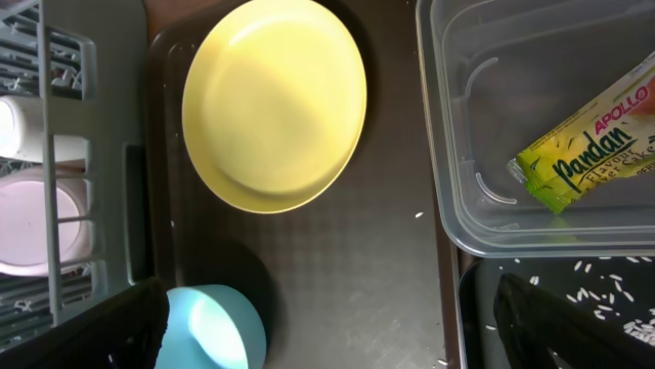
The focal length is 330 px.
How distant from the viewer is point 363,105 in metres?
0.25

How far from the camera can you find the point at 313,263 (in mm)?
289

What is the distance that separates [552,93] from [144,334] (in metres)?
0.25

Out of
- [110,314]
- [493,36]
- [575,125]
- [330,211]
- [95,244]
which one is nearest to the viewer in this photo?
[110,314]

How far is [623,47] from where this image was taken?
19.9 cm

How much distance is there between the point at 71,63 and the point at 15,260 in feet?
0.63

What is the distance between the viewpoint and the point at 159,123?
0.36 meters

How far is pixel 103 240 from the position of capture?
1.049 feet

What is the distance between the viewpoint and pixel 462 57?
236mm

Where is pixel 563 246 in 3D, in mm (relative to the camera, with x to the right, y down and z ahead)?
(92, 24, 127)

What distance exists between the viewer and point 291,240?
29.8cm

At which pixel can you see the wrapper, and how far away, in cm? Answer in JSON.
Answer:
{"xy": [587, 133], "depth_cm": 19.5}

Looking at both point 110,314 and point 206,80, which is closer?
point 110,314

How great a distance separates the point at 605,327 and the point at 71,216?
371 millimetres

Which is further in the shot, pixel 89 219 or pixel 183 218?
pixel 183 218

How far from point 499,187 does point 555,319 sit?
0.17 m

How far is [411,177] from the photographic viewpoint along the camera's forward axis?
0.831ft

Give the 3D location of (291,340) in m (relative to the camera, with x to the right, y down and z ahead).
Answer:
(-0.030, 0.143, 0.300)
